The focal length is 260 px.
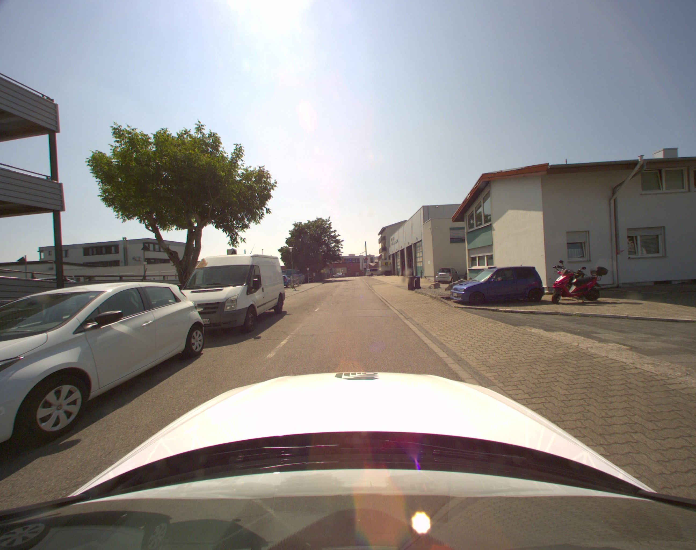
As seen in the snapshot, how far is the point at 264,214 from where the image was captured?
48.5ft

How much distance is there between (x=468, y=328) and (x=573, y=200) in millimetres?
9997

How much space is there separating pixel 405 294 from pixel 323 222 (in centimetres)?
4105

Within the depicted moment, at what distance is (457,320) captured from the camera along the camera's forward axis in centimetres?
724

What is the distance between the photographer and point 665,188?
11.7 metres

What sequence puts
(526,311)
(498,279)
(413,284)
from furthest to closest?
(413,284), (498,279), (526,311)

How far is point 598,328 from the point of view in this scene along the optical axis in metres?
5.47

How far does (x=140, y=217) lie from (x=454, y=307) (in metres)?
17.7

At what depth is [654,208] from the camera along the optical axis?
1165 centimetres

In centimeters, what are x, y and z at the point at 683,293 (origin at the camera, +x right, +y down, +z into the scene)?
(1136, 67, 894)

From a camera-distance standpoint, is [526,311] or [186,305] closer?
[186,305]

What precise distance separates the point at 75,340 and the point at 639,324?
32.0 feet

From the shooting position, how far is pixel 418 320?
776cm

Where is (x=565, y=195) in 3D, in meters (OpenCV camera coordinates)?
(9.50, -3.41, 11.64)

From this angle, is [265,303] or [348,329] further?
[265,303]

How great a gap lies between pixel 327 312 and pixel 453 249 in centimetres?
2172

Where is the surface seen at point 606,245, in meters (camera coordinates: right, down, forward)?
(11.37, -1.25, 11.68)

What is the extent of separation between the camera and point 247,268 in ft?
28.3

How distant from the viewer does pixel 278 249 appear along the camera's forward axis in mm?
51869

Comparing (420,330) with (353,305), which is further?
(353,305)

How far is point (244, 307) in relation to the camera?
6.91m

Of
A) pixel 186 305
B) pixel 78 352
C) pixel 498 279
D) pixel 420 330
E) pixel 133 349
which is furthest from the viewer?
pixel 498 279

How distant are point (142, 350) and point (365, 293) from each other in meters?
15.2
